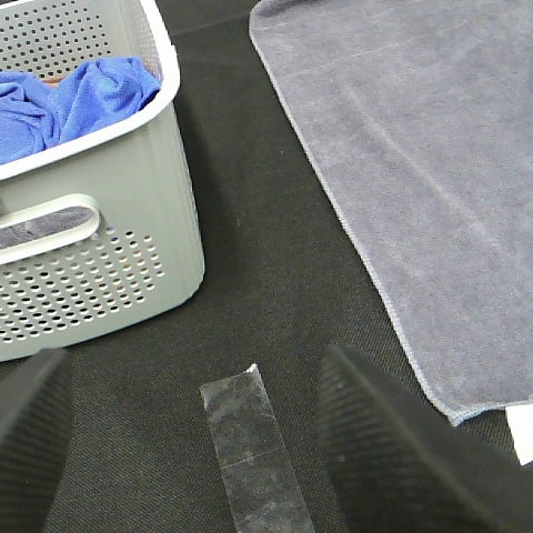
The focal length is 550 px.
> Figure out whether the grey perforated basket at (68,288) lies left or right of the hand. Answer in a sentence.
For alignment with the grey perforated basket at (68,288), the direction of travel is left.
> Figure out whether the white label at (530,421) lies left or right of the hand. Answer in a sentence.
For alignment with the white label at (530,421), the direction of travel is right.
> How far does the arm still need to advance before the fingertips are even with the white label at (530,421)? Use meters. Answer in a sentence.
Along the tool axis, the white label at (530,421) sits beyond the tool tip by 0.170 m.
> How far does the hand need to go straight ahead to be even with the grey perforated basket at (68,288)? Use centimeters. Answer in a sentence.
The remaining forward travel before the fingers are even with the grey perforated basket at (68,288) is 23.3 cm.
